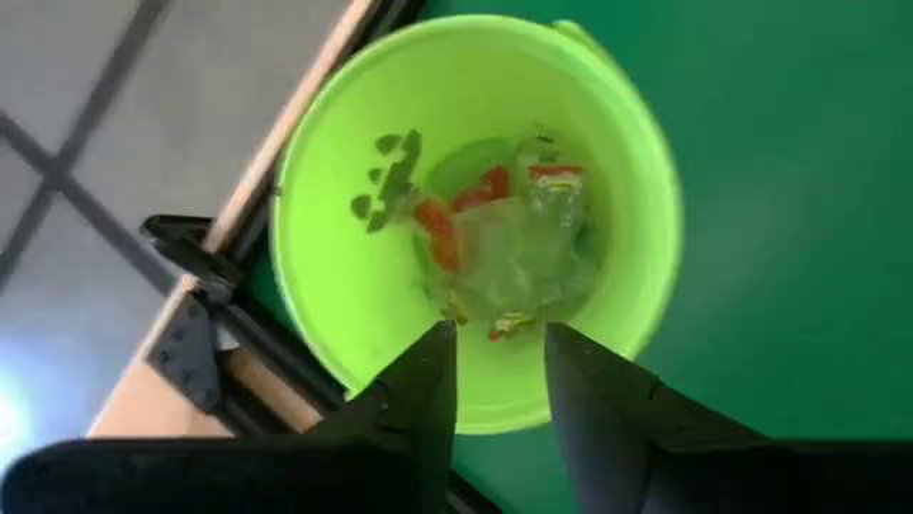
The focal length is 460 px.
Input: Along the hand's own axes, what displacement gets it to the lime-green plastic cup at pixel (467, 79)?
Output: left: 0.8cm, up: 6.1cm, forward: 11.7cm
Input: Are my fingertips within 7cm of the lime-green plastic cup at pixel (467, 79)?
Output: nope
